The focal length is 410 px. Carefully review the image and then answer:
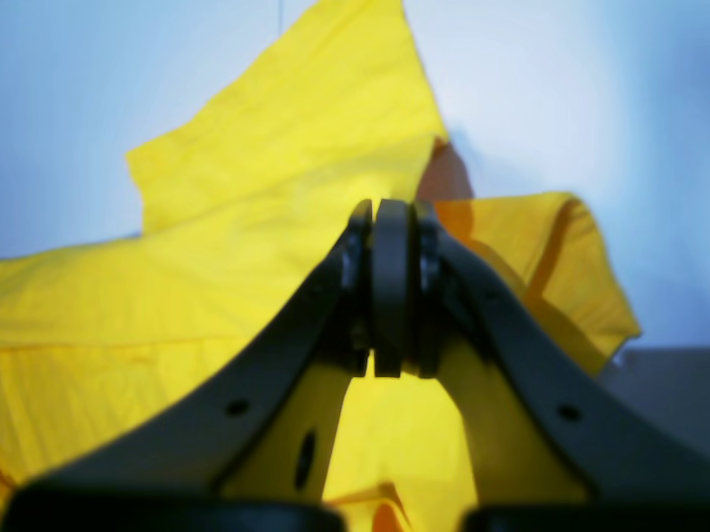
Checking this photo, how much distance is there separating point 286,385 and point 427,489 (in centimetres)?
14.1

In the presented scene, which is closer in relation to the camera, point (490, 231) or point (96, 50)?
point (490, 231)

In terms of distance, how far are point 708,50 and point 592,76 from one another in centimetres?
3.8

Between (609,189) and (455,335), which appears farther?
(609,189)

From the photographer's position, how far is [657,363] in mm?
132

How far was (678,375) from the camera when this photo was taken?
0.128m

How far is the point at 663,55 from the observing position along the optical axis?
0.136 m

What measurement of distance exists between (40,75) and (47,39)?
0.105 ft

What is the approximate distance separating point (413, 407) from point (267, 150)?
0.156 m

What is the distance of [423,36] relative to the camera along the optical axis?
0.616 ft

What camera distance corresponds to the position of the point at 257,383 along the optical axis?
0.216 feet

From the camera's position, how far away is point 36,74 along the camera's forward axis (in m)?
0.397

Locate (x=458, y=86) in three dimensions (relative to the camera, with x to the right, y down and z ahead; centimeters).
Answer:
(4.7, -8.0, 17.8)

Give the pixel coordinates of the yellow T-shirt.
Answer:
(238, 244)

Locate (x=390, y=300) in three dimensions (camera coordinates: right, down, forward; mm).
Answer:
(8, 8, 88)

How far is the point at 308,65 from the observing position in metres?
0.222

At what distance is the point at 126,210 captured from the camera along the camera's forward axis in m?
0.306

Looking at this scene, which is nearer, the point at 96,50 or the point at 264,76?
the point at 264,76
